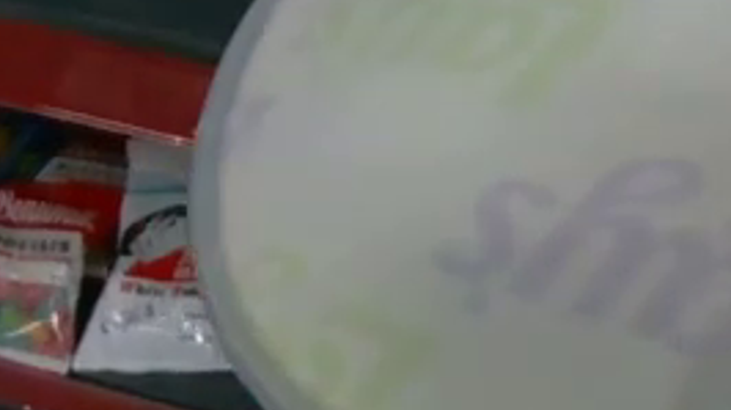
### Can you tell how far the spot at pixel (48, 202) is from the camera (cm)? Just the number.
88.8

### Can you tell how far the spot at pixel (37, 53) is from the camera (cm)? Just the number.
44.6

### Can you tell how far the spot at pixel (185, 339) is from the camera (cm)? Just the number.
79.9

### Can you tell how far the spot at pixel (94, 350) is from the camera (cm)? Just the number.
82.0

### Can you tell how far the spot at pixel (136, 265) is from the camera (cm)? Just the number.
83.3

